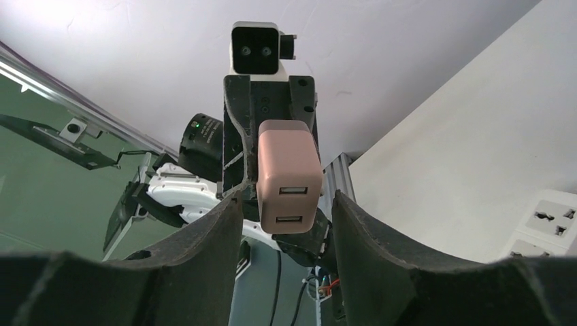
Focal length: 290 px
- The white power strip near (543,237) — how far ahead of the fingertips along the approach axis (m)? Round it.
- Looks like 0.04 meters.
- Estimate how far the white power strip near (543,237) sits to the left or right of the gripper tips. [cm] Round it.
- From here, 25 centimeters to the right.
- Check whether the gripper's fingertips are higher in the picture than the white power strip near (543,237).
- Yes.
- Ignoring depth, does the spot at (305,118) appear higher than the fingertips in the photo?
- Yes.
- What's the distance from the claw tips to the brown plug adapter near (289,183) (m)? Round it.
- Looks like 0.03 meters.
